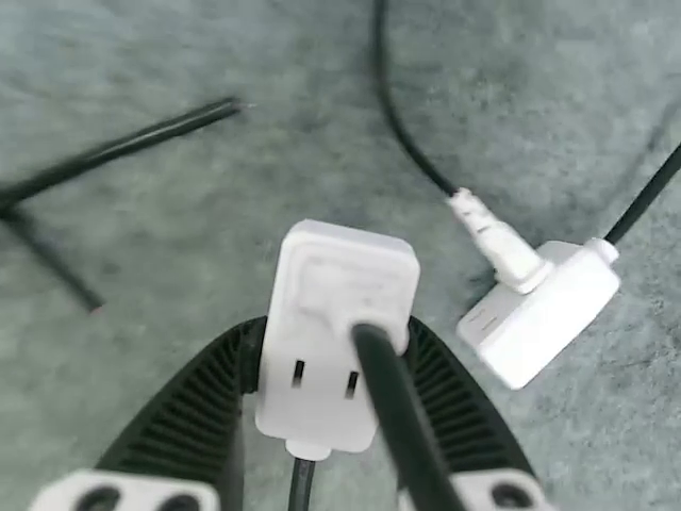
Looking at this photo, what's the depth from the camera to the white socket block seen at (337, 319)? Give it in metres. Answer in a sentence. The white socket block seen at (337, 319) is at a depth of 0.110m.
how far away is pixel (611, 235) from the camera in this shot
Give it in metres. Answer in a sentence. Judging by eye, pixel (611, 235) is 0.175m from the camera.
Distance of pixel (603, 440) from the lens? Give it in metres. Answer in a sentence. The depth of pixel (603, 440) is 0.199m.
